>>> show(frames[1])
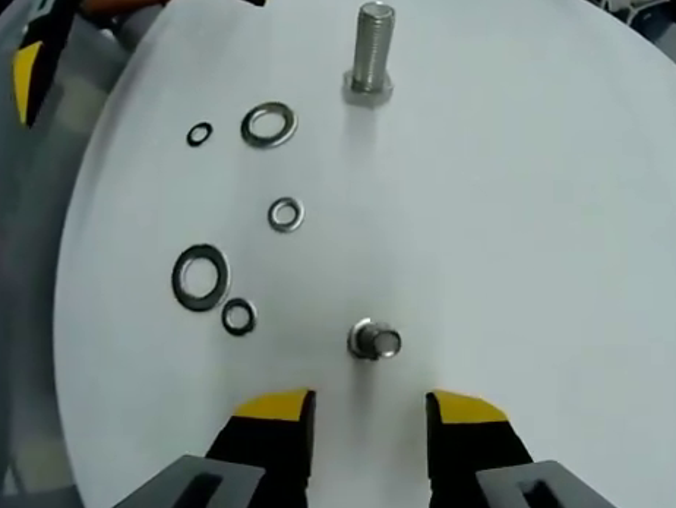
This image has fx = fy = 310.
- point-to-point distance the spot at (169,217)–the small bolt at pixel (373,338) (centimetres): 13.2
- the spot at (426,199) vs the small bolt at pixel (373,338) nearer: small bolt at pixel (373,338)
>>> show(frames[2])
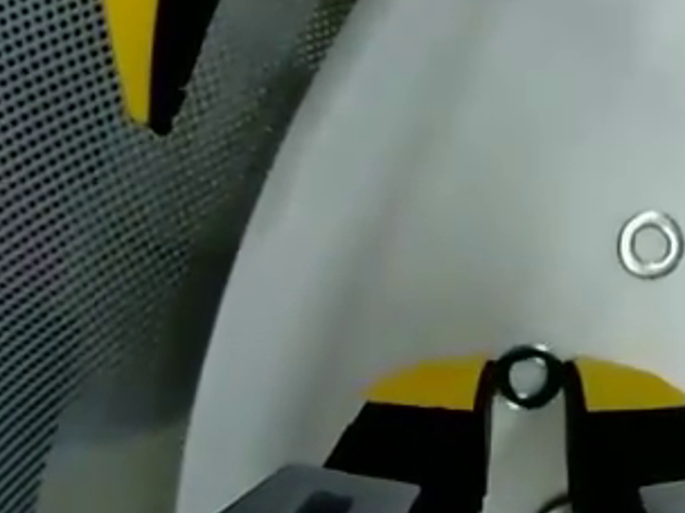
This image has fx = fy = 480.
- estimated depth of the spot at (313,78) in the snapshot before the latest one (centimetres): 18.6
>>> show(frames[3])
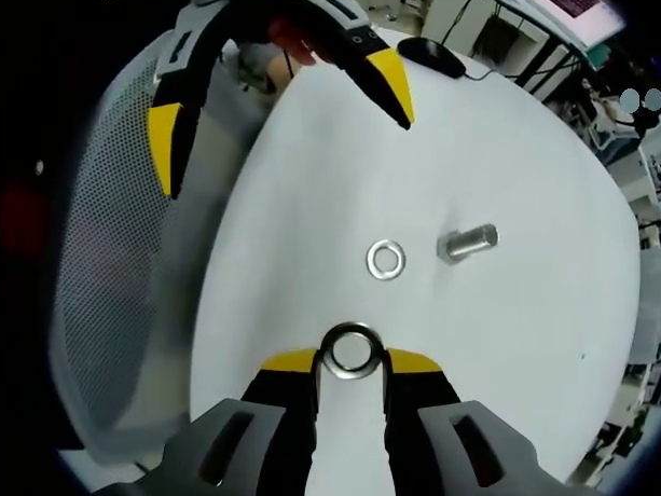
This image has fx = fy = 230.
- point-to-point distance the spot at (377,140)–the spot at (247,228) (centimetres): 15.7
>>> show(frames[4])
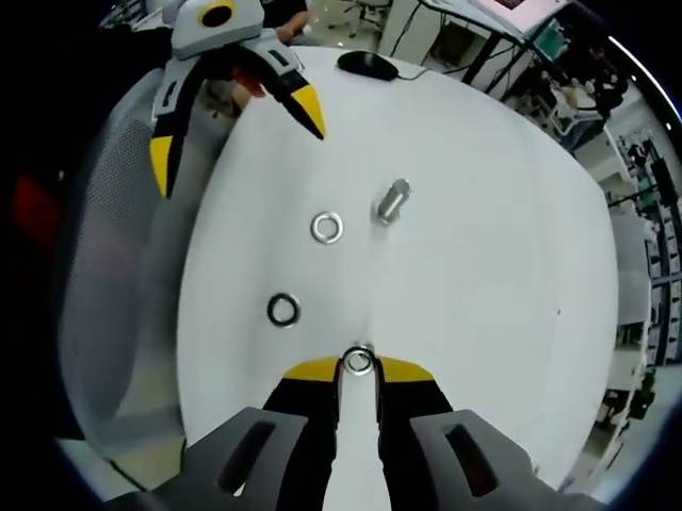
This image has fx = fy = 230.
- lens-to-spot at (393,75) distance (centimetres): 29.4
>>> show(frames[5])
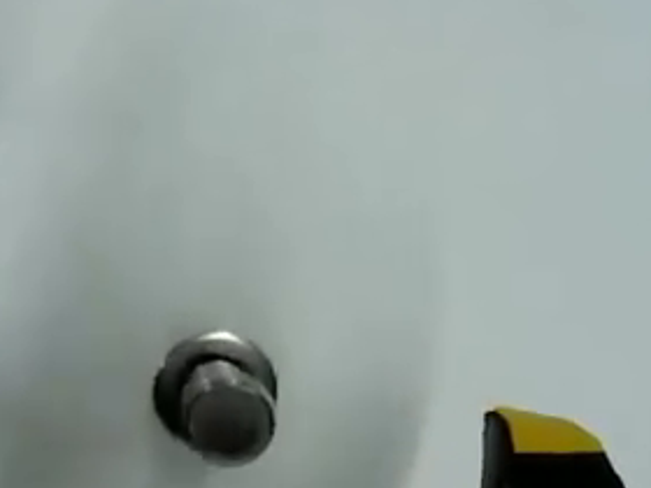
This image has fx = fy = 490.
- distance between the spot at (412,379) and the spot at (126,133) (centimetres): 13.1
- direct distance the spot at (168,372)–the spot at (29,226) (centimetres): 6.8
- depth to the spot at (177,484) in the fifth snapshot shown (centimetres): 14.1
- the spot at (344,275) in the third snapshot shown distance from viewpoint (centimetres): 19.7
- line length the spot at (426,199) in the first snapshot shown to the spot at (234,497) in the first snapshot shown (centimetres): 15.8
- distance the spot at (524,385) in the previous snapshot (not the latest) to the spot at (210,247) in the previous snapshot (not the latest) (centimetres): 49.4
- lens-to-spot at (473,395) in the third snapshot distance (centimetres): 17.6
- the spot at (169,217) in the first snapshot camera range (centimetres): 16.1
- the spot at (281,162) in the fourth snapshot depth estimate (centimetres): 24.9
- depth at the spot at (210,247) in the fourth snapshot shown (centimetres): 22.1
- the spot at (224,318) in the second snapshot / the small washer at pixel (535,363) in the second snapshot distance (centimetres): 9.6
